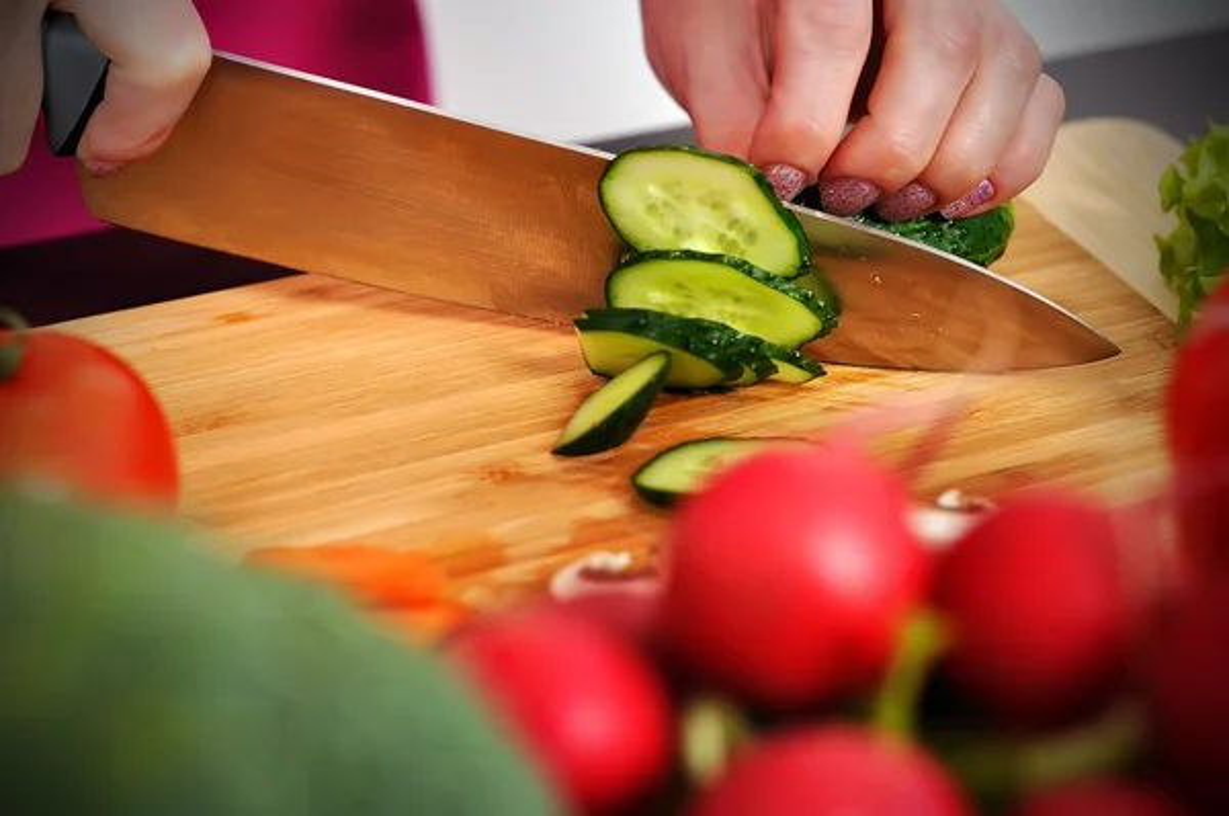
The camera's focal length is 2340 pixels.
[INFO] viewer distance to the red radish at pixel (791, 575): 0.284 m
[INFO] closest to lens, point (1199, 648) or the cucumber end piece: point (1199, 648)
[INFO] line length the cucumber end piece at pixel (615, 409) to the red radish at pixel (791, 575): 0.170 m
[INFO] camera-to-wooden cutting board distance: 0.486 m
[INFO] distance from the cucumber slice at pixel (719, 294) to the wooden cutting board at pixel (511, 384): 0.047 m
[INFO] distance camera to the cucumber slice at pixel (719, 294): 0.478 m
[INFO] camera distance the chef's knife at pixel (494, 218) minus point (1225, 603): 0.220 m
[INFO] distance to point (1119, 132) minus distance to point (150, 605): 0.333 m
